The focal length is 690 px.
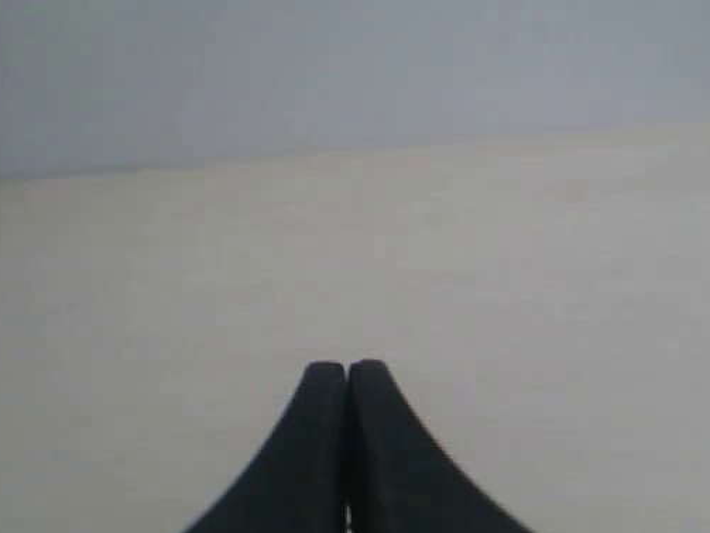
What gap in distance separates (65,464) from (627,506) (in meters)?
0.285

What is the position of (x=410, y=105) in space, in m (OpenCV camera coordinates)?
(0.053, -0.157, 0.666)

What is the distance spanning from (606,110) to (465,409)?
1.356 feet

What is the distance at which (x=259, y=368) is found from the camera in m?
0.432

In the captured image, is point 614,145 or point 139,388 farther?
point 614,145

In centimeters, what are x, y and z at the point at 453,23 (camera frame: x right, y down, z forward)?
(9.0, -22.2, 62.5)

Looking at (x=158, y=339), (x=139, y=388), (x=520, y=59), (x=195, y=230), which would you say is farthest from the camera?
(x=520, y=59)

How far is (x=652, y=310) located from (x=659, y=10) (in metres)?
0.323

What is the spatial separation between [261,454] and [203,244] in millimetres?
487

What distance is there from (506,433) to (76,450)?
0.232m

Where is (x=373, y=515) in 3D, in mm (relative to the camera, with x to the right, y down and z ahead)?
(2, 27, 77)

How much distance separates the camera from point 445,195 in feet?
1.977

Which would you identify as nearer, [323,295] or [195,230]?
[323,295]

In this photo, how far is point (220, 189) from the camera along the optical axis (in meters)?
0.639

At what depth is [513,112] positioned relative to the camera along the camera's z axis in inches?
26.60

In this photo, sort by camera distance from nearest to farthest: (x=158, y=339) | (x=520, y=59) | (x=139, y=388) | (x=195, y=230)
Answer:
(x=139, y=388)
(x=158, y=339)
(x=195, y=230)
(x=520, y=59)

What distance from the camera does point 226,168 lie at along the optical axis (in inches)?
26.72

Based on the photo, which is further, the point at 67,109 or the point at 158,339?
the point at 67,109

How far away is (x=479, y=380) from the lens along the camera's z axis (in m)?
0.411

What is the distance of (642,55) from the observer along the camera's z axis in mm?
652

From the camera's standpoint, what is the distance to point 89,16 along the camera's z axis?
0.604 meters

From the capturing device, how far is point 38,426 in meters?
0.404

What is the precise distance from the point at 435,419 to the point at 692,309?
193 mm
